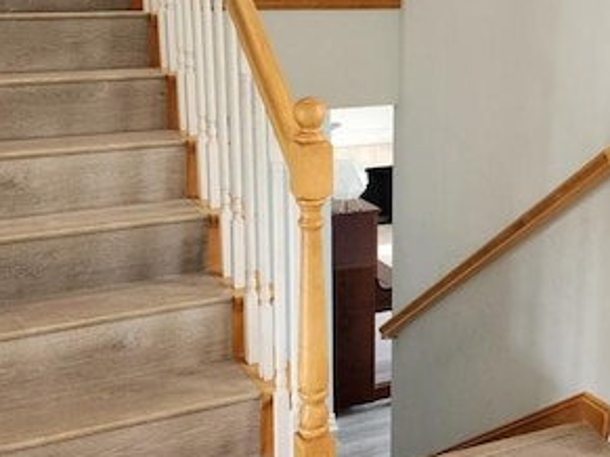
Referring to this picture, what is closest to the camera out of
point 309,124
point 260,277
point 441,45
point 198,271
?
point 309,124

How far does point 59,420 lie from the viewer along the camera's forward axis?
2.17 m

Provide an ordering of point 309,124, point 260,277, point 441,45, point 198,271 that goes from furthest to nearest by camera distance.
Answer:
point 441,45
point 198,271
point 260,277
point 309,124

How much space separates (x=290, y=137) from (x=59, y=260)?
0.97m

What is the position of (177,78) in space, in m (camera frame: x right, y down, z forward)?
(-0.42, -0.50, 2.92)

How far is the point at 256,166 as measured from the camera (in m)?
2.19

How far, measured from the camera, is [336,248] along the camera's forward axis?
6.25m

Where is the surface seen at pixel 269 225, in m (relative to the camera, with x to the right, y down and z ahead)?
(-0.09, -0.01, 2.17)

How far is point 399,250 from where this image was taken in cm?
414

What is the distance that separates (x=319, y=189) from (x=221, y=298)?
68 cm

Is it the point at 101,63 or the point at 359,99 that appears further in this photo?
the point at 359,99

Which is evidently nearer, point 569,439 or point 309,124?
point 309,124

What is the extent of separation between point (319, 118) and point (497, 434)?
6.35 ft

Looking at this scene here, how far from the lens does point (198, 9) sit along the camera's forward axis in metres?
2.58

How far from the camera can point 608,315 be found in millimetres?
2688

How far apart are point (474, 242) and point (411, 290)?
677 mm

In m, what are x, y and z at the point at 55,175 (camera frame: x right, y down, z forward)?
(-0.75, -0.16, 2.69)

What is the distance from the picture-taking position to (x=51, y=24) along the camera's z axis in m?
3.08

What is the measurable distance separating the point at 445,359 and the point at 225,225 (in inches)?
65.5

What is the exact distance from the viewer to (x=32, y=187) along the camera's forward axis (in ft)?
8.76

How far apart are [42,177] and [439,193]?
5.55 ft

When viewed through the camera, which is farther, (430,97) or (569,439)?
(430,97)

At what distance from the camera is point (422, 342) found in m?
4.05
